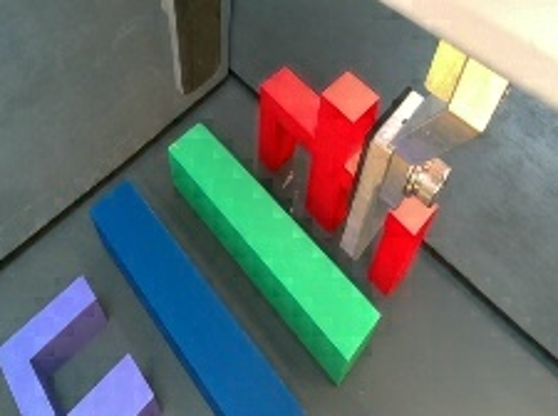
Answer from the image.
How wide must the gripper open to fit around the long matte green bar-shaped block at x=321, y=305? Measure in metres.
0.049 m.
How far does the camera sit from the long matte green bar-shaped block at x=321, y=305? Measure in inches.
10.7 in.
